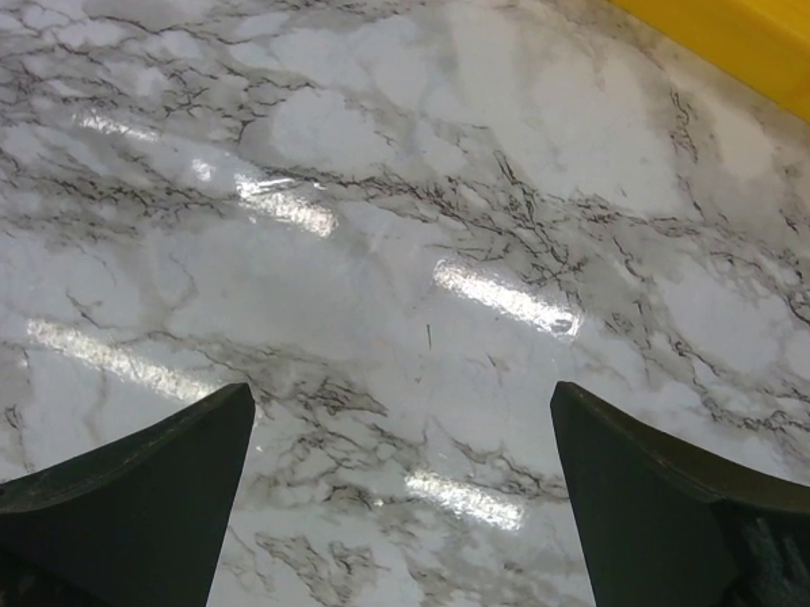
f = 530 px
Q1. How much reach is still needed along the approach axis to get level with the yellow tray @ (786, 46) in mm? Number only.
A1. 168

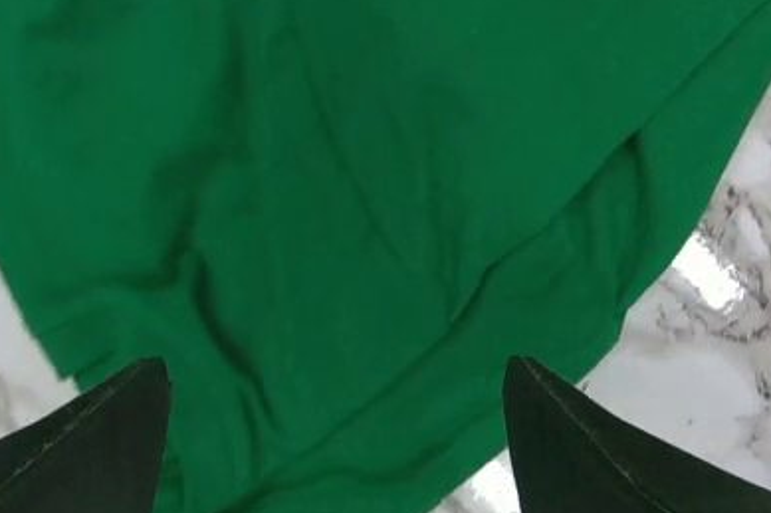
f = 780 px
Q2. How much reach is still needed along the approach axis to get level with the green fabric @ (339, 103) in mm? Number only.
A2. 115

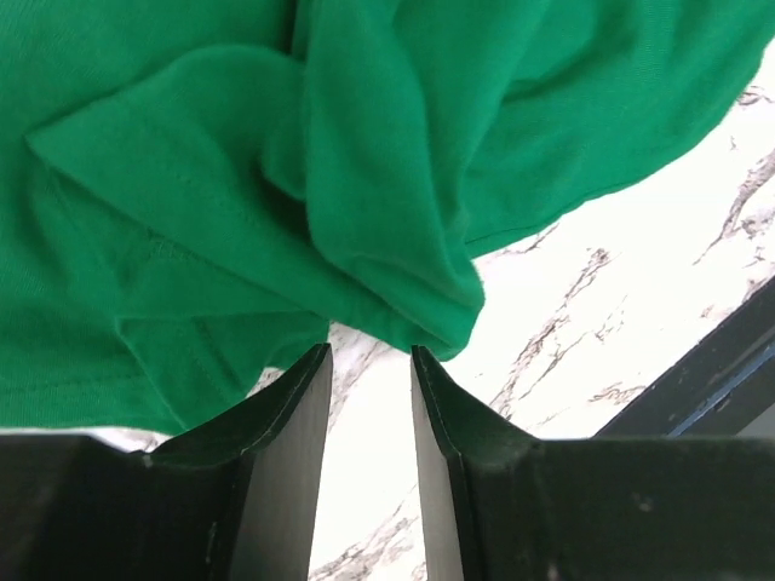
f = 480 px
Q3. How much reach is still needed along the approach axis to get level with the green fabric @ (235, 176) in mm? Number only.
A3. 11

